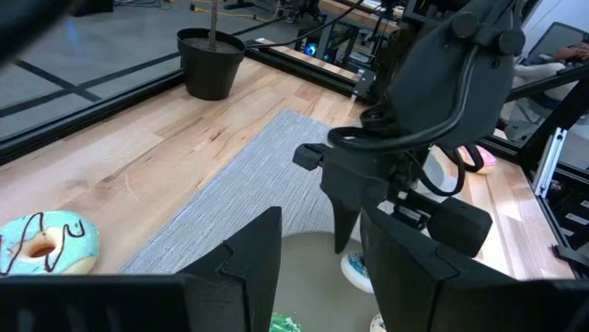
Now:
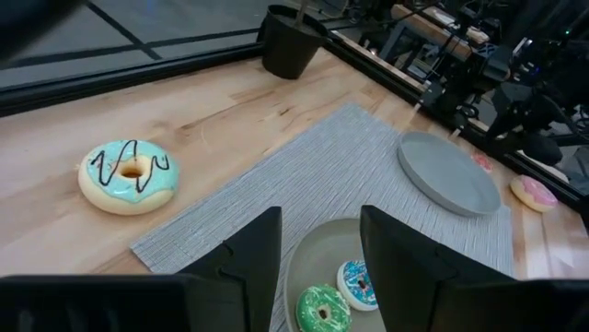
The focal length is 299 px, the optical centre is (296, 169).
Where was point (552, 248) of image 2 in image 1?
[499, 206]
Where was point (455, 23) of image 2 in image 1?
[381, 6]
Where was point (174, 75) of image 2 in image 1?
[87, 125]
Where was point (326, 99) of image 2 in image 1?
[259, 112]
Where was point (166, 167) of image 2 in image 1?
[81, 233]
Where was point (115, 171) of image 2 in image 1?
[18, 254]
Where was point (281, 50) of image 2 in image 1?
[200, 73]
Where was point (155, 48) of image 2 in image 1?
[89, 88]
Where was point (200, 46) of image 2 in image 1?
[137, 76]
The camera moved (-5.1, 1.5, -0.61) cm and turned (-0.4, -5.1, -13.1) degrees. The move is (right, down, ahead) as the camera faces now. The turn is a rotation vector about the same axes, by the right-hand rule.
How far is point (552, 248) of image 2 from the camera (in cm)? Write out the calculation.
In image 1: (499, 206)
Lens distortion: small
With the camera's turn undone = (499, 206) rotated by (0.4, 5.1, 13.1) degrees = (525, 257)
Parallax in x = 525 - 552 = -27 px
Pixels from centre = 525 - 296 = 229 px
Depth = (focal length × move right - pixels from centre × move ahead) / parallax = (299 × (-5.1) - 229 × (-0.61)) / (-27) = (-1524.9 - (-139.69)) / (-27) = -1385.21 / (-27) = 51.3 cm
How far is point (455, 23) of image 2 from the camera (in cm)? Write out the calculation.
In image 1: (381, 6)
Lens distortion: small
With the camera's turn undone = (381, 6) rotated by (0.4, 5.1, 13.1) degrees = (448, 25)
Parallax in x = 448 - 455 = -7 px, too small to triangulate
Depth by eye ≈ 185.4 cm
